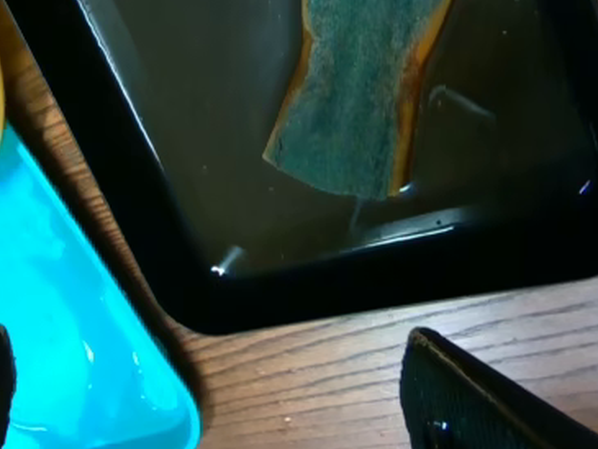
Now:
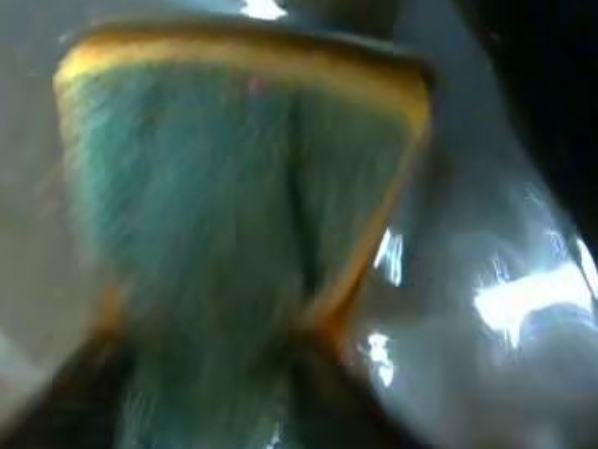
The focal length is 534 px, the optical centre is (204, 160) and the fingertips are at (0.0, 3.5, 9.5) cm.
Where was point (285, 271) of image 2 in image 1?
[397, 21]
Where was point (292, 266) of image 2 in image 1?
[400, 18]
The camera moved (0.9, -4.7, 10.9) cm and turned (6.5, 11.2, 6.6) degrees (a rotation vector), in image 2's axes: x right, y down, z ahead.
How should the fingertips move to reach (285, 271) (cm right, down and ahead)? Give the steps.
Same point in image 1: (397, 21)
Lens distortion: small
Corrected for the turn = (397, 21) rotated by (-6.5, -11.2, -6.6) degrees = (270, 75)
Shift in y = 75 - 271 = -196 px
Pixels from centre = 75 - 160 = -85 px
Depth = (focal length * move down - pixels from centre * move ahead) / shift = (534 * (-4.7) - (-85) * 10.9) / (-196) = (-2509.8 - (-926.5)) / (-196) = -1583.3 / (-196) = 8.1 cm
Right of the camera = (x - centre x) * depth / focal length = (285 - 204) * 8.1 / 534 = 1.2 cm
Down from the camera = (y - centre y) * depth / focal length = (271 - 160) * 8.1 / 534 = 1.7 cm
Offset = (right, down, depth) - fingertips = (1.2, 1.7, 8.1) - (0.0, 3.5, 9.5) = (1.2, -1.8, -1.4) cm
Between the fingers? no
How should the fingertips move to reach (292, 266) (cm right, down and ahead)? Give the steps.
Same point in image 1: (400, 18)
Lens distortion: small
Corrected for the turn = (400, 18) rotated by (-6.5, -11.2, -6.6) degrees = (272, 72)
Shift in y = 72 - 266 = -194 px
Pixels from centre = 72 - 160 = -88 px
Depth = (focal length * move down - pixels from centre * move ahead) / shift = (534 * (-4.7) - (-88) * 10.9) / (-194) = (-2509.8 - (-959.2)) / (-194) = -1550.6 / (-194) = 8.0 cm
Right of the camera = (x - centre x) * depth / focal length = (292 - 204) * 8.0 / 534 = 1.3 cm
Down from the camera = (y - centre y) * depth / focal length = (266 - 160) * 8.0 / 534 = 1.6 cm
Offset = (right, down, depth) - fingertips = (1.3, 1.6, 8.0) - (0.0, 3.5, 9.5) = (1.3, -1.9, -1.5) cm
Between the fingers? no
